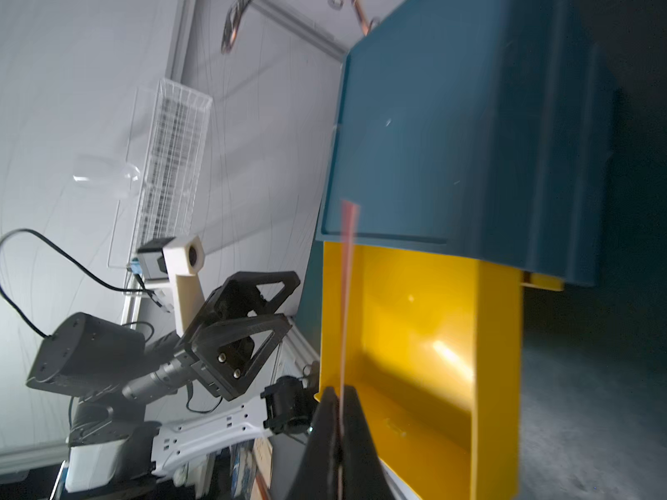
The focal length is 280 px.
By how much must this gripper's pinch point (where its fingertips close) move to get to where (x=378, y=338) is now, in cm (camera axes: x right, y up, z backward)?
(5.0, -4.2, -21.5)

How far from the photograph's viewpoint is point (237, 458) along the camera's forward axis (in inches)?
33.21

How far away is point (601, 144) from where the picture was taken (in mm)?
270

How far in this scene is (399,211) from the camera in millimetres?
205

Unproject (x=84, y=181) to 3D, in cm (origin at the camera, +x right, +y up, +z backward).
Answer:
(-46.3, 12.0, -51.4)

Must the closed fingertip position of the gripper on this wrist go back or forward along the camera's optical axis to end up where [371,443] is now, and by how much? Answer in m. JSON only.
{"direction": "back", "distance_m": 0.026}

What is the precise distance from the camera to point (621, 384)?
25.9 centimetres

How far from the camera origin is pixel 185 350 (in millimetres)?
262

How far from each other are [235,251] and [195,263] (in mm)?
496

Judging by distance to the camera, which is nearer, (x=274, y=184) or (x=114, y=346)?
(x=114, y=346)

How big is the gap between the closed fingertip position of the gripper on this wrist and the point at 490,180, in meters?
0.139

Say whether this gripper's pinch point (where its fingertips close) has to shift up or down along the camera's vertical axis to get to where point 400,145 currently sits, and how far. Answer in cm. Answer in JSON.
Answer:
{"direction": "up", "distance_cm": 12.5}

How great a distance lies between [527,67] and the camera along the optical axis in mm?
173

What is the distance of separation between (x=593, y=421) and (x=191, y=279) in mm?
415

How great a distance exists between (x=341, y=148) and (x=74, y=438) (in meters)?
0.482

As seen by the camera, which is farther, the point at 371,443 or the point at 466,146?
the point at 466,146

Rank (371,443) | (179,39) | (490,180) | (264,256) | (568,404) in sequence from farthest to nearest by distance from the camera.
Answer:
(264,256)
(179,39)
(568,404)
(490,180)
(371,443)

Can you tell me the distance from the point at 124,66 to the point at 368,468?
776mm

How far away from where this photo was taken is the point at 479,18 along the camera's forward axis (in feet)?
0.568

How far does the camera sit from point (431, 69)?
20.1 cm

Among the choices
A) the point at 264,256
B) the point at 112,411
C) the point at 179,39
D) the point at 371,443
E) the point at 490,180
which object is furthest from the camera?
the point at 264,256

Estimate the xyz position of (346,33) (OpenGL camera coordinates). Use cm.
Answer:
(3.4, 54.2, -74.2)

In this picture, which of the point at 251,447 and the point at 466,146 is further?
the point at 251,447

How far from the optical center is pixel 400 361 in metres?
0.288

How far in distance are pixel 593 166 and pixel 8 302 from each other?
3.073 feet

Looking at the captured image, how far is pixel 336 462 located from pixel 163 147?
2.343ft

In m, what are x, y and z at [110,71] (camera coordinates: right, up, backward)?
(-0.452, 0.336, -0.558)
